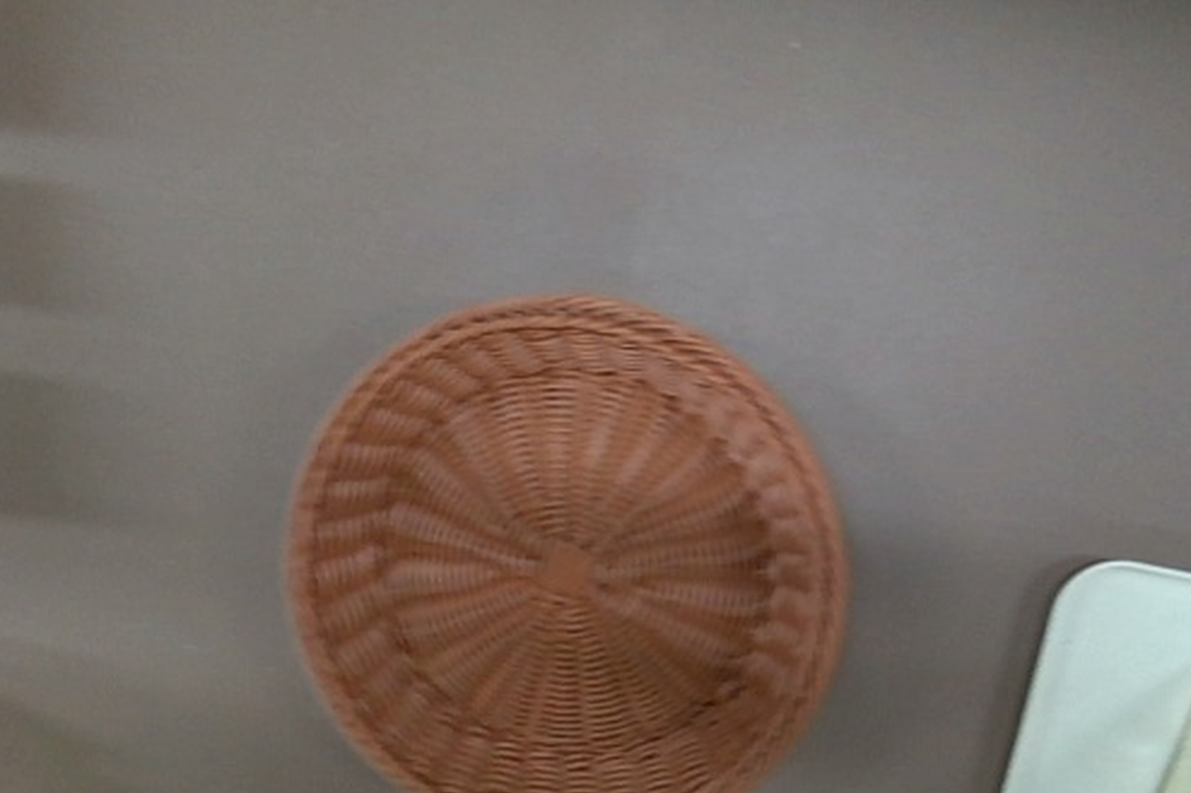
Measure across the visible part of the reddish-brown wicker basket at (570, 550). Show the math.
Actual size ~ 28.9 cm
Edge pixels: (290, 572), (845, 572)
Size in the image = 845 - 290 = 555 px
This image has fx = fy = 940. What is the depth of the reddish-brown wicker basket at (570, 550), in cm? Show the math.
Depth = focal length * actual size / size in the image = 940 * 28.9 / 555 = 48.9 cm
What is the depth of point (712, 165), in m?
0.493
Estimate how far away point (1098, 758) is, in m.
0.524
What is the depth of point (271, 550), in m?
0.554
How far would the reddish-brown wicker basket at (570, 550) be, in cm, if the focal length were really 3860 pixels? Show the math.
Depth = focal length * actual size / size in the image = 3860 * 28.9 / 555 = 201.0 cm
